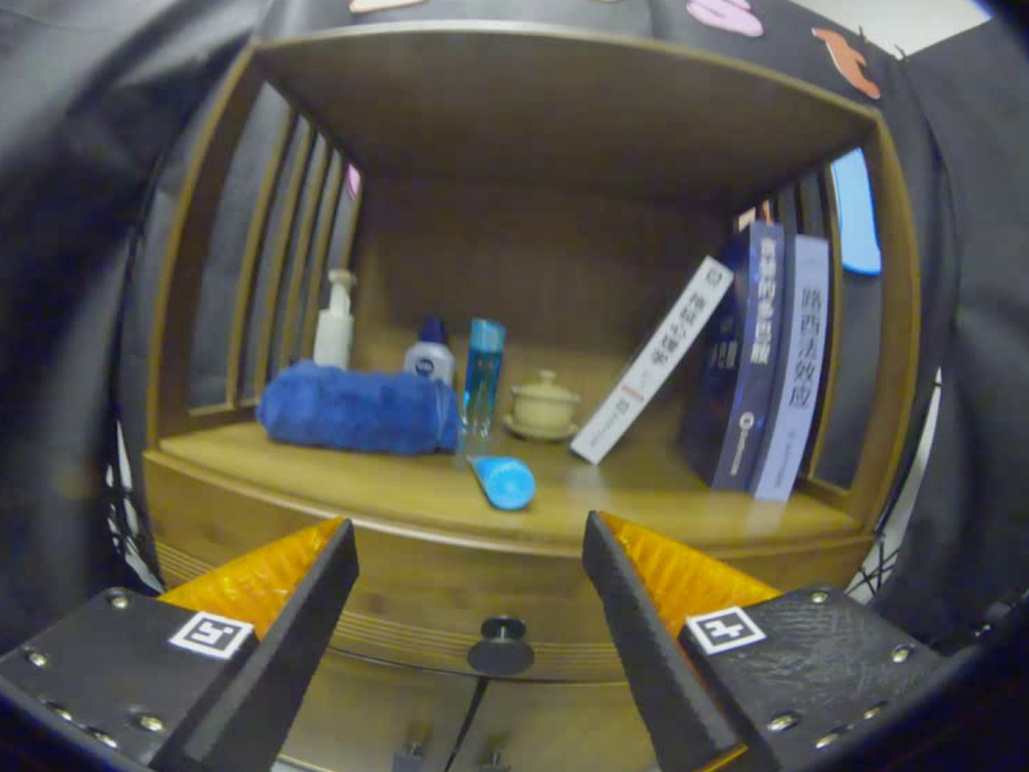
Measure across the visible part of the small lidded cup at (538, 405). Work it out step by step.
Physical size ≈ 7.4 cm
Edges: (509, 401), (576, 410)
Size in the image = √((576 - 509)² + (410 - 401)²) = 68 px
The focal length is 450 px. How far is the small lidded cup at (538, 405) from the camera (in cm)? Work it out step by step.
Distance = focal length · physical size / size in the image = 450 · 7.4 / 68 = 49.0 cm
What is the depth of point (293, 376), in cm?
35.2
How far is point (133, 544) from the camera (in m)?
0.587
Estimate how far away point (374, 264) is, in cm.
59.8
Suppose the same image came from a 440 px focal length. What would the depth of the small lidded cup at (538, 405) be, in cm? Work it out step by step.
Distance = focal length · physical size / size in the image = 440 · 7.4 / 68 = 47.9 cm
